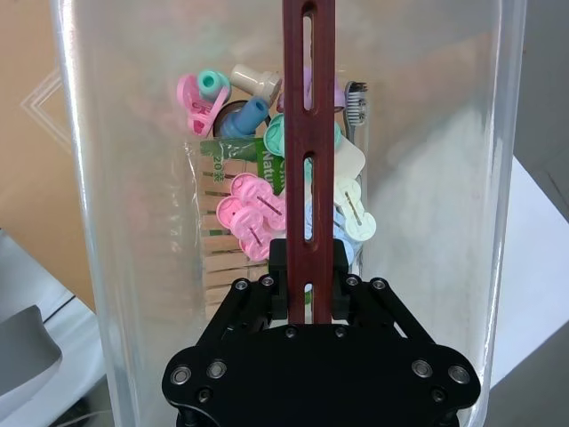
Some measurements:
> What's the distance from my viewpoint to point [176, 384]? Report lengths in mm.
105 mm
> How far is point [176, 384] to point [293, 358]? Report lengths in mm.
37 mm
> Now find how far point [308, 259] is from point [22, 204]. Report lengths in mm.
442 mm
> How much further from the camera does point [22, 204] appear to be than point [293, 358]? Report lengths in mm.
322 mm
